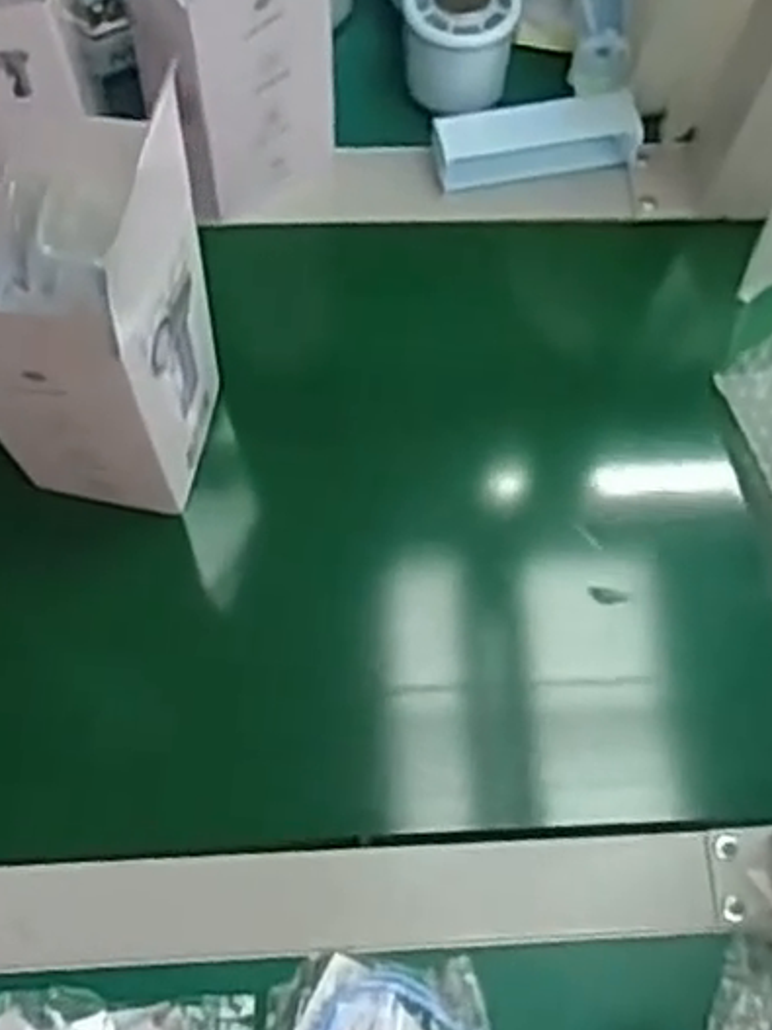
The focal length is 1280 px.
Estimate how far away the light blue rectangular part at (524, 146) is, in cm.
64.6
